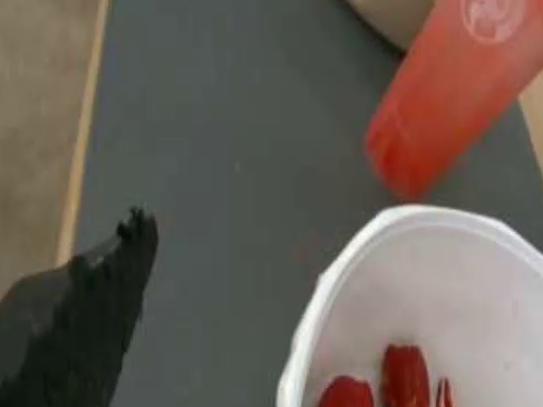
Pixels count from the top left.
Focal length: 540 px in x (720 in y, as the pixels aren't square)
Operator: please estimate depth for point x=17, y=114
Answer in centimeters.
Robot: about 114.3 cm
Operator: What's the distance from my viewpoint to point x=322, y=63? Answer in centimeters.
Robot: about 40.5 cm
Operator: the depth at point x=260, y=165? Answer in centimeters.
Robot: about 33.2 cm
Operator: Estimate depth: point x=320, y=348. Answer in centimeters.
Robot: about 25.3 cm
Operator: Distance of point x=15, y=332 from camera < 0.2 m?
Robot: yes
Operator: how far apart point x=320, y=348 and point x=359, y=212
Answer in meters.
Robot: about 0.115 m
